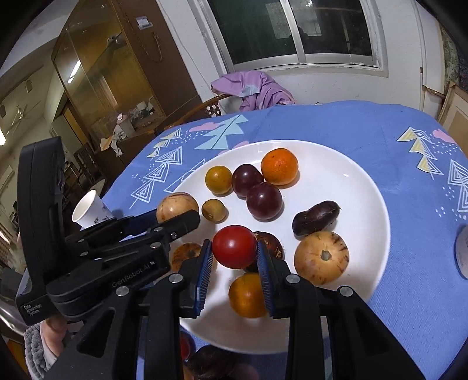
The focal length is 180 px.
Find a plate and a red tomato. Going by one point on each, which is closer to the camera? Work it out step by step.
Plate: at (329, 176), depth ≈ 20.1 cm
Red tomato: at (234, 243), depth ≈ 11.0 cm
Comparison: 11.0 < 20.1
Answer: red tomato
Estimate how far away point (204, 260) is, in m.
0.095
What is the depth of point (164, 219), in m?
0.164
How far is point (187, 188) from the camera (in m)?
0.249
